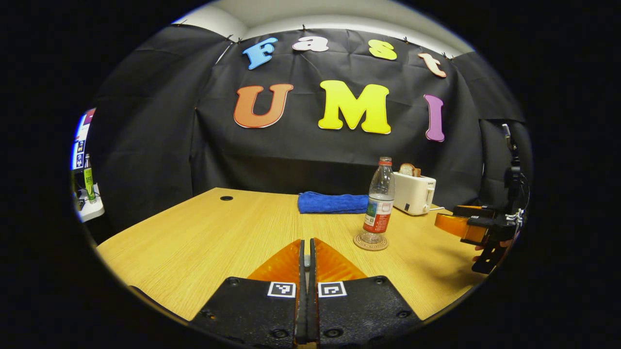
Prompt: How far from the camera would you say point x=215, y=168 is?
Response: about 27.8 inches

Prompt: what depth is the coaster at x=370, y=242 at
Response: about 11.8 inches

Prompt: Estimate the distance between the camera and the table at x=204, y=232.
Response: about 10.6 inches

